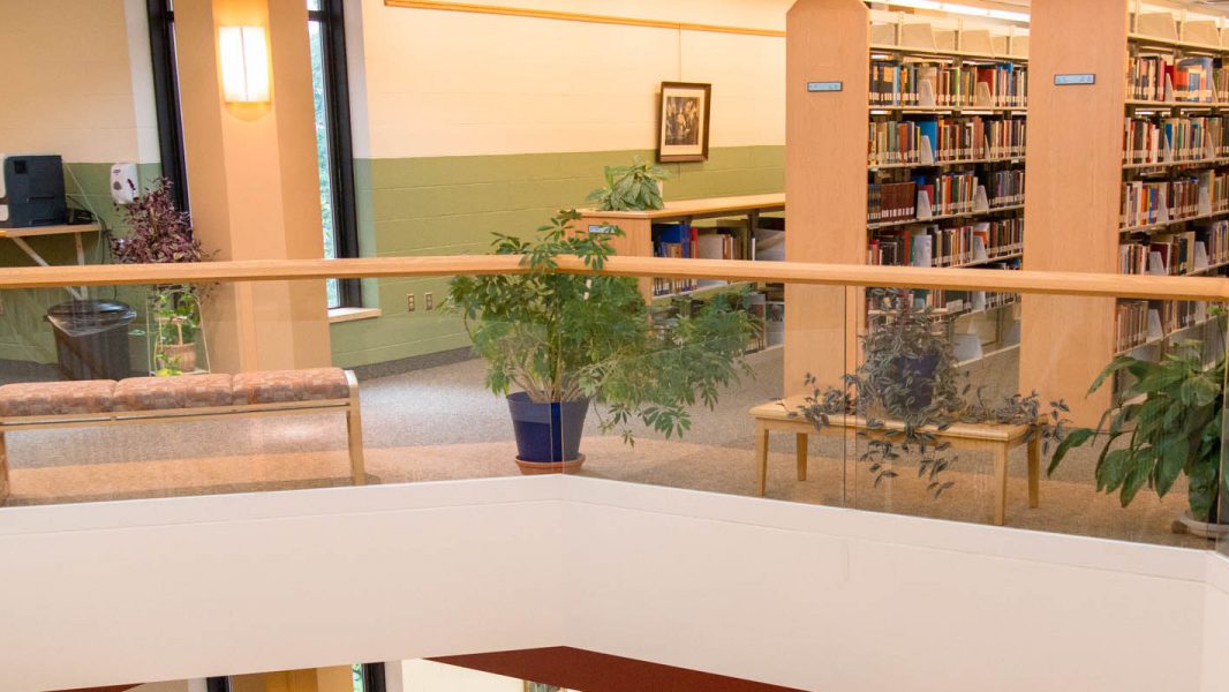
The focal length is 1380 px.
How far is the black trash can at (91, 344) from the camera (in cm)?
466.8
